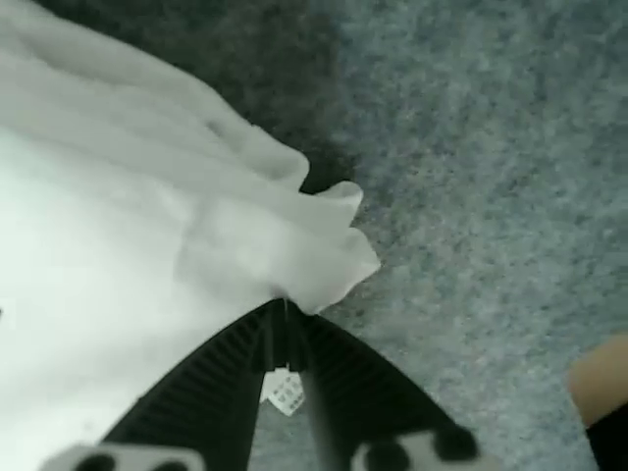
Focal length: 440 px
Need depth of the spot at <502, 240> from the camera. approx. 140 millimeters
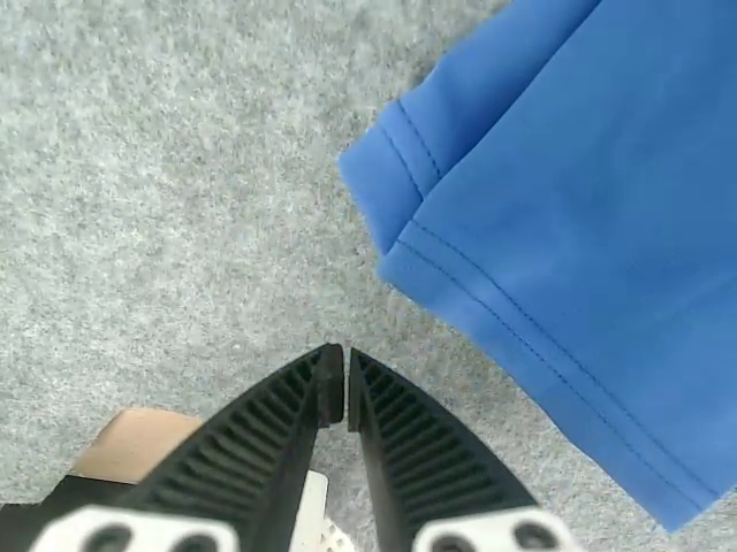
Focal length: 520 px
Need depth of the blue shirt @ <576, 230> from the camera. approx. 158 millimeters
